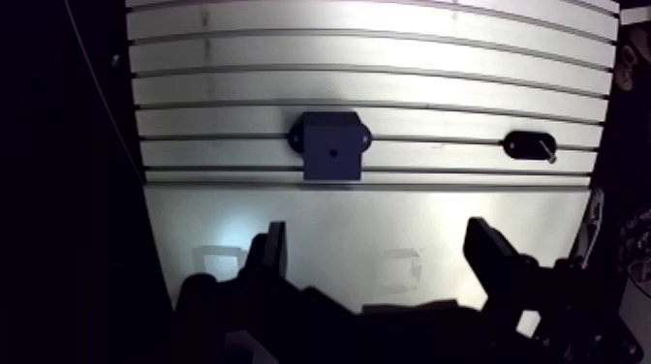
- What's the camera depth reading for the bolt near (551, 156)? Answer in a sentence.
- That's 19.5 in.
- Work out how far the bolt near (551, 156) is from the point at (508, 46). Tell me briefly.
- Just about 7.2 in.
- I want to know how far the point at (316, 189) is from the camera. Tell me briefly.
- Roughly 21.9 in.
